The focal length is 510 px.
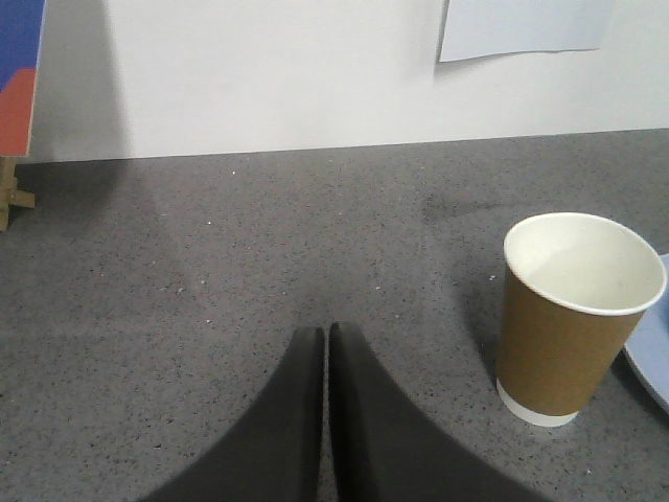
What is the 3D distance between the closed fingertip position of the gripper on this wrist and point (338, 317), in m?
0.33

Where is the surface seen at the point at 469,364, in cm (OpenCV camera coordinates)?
(11.4, 10.6, 40.3)

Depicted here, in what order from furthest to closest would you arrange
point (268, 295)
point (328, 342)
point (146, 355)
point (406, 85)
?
point (406, 85), point (268, 295), point (146, 355), point (328, 342)

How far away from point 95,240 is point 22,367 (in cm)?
16.8

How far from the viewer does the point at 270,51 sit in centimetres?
62.1

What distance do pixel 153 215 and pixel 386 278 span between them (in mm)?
276

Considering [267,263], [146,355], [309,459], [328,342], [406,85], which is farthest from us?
[406,85]

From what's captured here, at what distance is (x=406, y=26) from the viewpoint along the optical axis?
1.978ft

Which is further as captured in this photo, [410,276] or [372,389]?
[410,276]

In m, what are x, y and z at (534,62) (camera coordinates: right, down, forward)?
(0.255, -0.200, 0.629)

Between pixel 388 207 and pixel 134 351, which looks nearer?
pixel 134 351

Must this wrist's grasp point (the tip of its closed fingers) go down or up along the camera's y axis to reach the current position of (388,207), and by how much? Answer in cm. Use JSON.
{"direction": "up", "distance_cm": 5.2}

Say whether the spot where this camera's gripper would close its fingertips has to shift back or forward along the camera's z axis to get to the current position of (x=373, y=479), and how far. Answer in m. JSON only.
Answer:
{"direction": "back", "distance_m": 0.058}

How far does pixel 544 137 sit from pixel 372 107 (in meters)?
0.23

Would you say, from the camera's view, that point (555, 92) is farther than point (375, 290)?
Yes

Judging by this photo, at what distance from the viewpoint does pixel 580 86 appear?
25.53 inches

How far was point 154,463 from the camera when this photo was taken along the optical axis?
1.135 feet

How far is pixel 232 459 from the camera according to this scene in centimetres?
6.8

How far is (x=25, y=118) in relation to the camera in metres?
0.43

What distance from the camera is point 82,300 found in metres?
0.48

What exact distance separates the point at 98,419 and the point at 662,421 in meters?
0.40

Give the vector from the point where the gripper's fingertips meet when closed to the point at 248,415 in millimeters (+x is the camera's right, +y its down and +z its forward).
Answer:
(-12, -1, -41)

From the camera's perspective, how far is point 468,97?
0.66 metres

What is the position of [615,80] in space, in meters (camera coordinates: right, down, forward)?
(0.361, -0.183, 0.644)

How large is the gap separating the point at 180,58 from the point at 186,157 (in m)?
0.13

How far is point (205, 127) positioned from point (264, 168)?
0.11m

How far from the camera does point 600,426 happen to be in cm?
35.8
